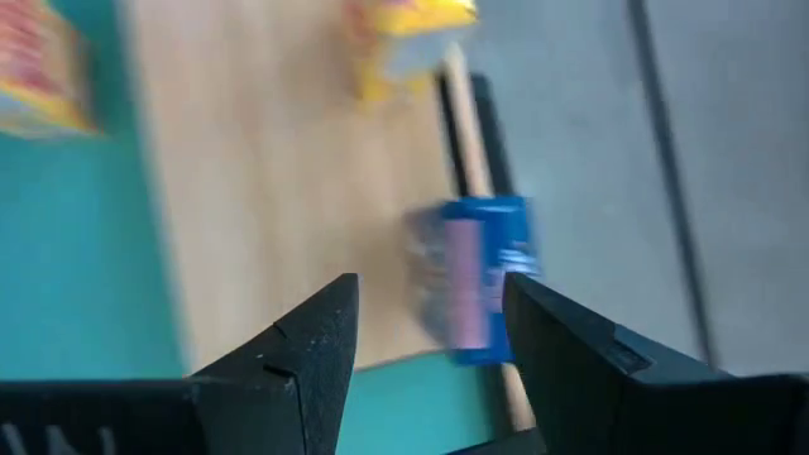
Let me know the depth of the yellow box seen at (x=43, y=82). [inches] Roughly is fine. Estimated at 9 inches.
The yellow box seen at (x=43, y=82) sideways from the fingers: how far (inches)? Roughly is fine. About 8 inches left, I think.
